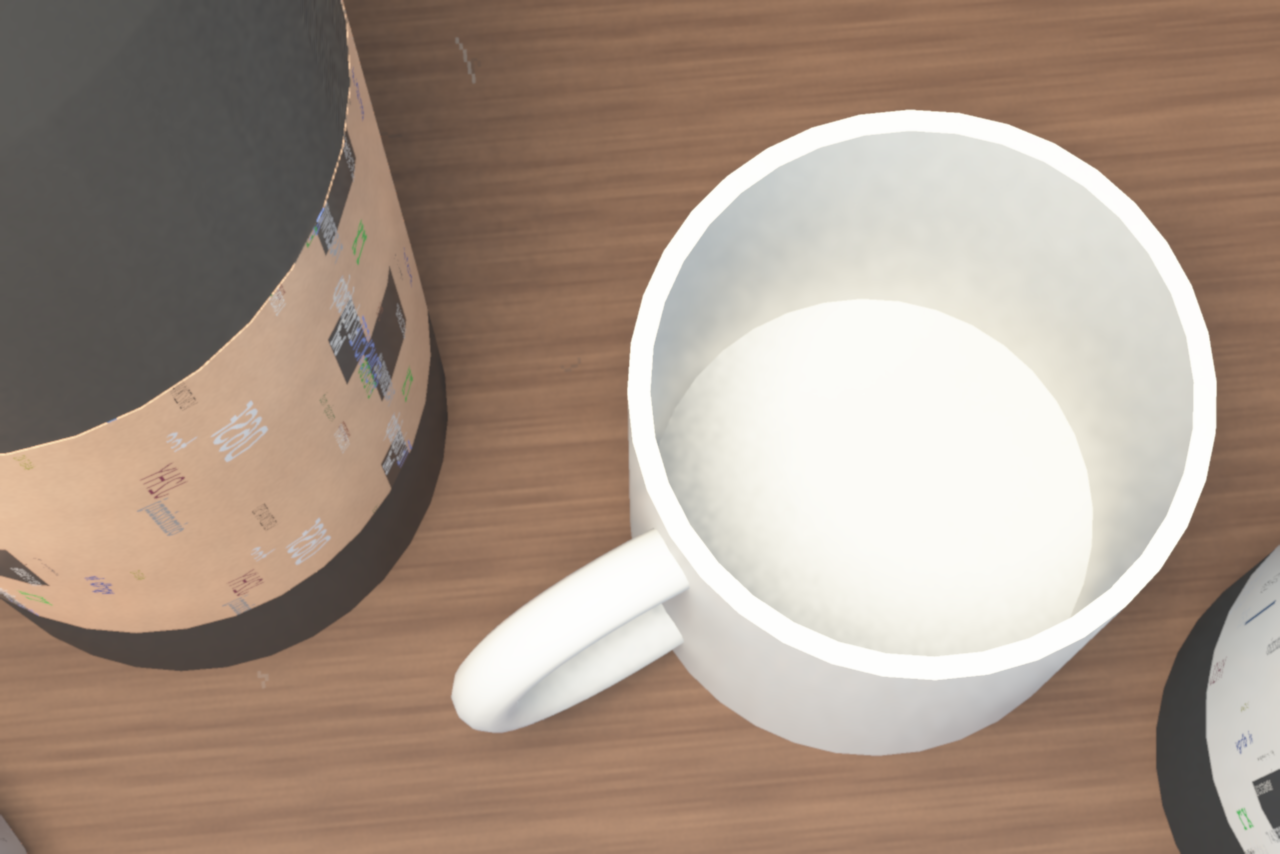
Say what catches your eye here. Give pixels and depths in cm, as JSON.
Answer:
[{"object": "mug", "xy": [884, 442], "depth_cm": 43.9}]

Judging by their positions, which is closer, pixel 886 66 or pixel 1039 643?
pixel 1039 643

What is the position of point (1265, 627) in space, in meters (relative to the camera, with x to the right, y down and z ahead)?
(0.087, 0.028, 0.360)

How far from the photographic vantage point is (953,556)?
434 millimetres

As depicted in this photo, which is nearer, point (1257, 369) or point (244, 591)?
point (244, 591)

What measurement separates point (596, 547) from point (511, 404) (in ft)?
0.096

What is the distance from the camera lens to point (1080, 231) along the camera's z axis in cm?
37.7

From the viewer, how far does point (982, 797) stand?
0.429 m

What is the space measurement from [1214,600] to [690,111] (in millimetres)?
125

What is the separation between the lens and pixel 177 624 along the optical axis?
39.1cm

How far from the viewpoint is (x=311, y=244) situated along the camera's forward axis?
0.957 feet

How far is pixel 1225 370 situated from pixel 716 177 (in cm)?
9.5

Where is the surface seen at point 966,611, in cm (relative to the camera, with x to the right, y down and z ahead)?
(5.5, 3.1, 43.2)

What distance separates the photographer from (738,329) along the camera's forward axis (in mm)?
437

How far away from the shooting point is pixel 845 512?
1.431 feet

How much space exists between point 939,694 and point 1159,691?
84 millimetres

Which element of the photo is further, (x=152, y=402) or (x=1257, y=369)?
(x=1257, y=369)

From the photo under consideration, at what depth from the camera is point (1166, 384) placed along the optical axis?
0.373 meters
